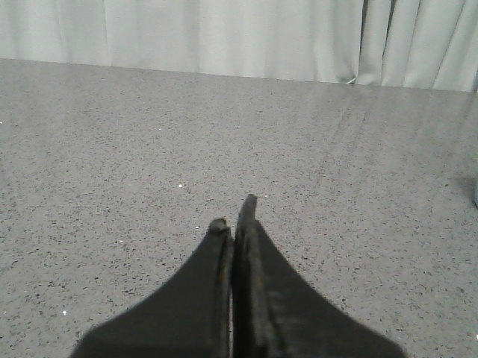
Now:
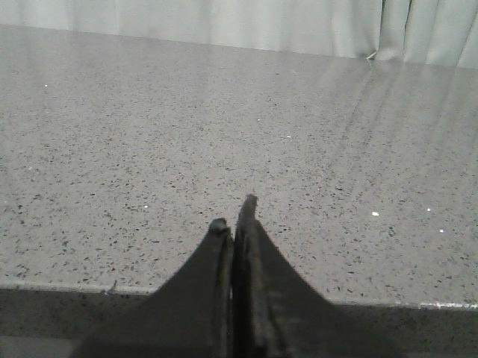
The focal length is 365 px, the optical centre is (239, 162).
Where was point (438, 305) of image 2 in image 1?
out of view
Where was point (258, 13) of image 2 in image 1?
[243, 43]
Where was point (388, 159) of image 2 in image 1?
[351, 218]
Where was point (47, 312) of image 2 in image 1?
out of view
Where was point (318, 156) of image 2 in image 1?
[290, 218]
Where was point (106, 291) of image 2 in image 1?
out of view
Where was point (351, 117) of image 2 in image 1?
[324, 166]
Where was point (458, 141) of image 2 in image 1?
[416, 192]
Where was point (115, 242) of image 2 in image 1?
hidden
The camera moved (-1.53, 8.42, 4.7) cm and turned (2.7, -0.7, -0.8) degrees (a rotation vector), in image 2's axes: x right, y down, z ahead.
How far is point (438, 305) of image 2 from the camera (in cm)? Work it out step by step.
Match in image 1: out of view, so can't triangulate
Estimated depth ≈ 19.4 cm
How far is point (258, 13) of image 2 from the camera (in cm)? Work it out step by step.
Match in image 1: (243, 43)
Lens distortion: small
With the camera's turn undone = (243, 43) rotated by (-2.7, 0.7, 0.8) degrees = (249, 62)
Disparity in y = 62 - 13 = 49 px
Pixels from centre = 62 - 162 = -100 px
Depth = (focal length * move down - pixels from centre * move ahead) / disparity = (365 * 8.42 - (-100) * 4.7) / 49 = (3073.3 - (-470)) / 49 = 3543.3 / 49 = 72.3 cm
